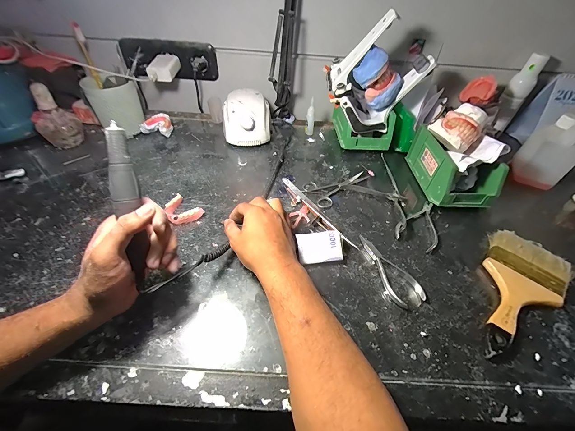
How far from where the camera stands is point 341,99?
503 mm

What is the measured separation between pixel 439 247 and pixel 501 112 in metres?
0.46

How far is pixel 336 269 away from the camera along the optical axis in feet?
1.28

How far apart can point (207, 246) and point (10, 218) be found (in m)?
0.32

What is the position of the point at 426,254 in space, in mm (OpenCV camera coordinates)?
(221, 62, 419)

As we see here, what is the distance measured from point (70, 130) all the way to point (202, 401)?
59.4 cm

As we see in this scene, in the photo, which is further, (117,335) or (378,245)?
(378,245)

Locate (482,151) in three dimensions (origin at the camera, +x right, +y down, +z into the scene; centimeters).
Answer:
(34.9, -11.5, 47.2)

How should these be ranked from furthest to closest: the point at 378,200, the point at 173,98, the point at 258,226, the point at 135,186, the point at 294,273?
the point at 173,98 > the point at 378,200 > the point at 258,226 > the point at 294,273 > the point at 135,186

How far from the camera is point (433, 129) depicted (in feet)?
1.61

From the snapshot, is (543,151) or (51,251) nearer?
(51,251)

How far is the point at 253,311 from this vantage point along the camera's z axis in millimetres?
342

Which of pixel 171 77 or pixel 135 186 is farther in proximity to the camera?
pixel 171 77

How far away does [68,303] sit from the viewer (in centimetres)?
25.7

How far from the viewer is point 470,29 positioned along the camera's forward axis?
2.001ft

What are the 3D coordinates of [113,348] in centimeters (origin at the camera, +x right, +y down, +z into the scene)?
(-19.8, 15.2, 30.0)

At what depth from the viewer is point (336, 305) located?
351 mm

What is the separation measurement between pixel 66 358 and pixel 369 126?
1.968 feet

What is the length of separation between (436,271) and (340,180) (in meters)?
0.24

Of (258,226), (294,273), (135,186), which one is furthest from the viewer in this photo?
(258,226)

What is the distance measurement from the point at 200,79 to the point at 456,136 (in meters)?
0.57

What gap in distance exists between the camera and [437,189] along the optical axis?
0.49m

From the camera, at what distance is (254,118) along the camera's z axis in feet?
1.83
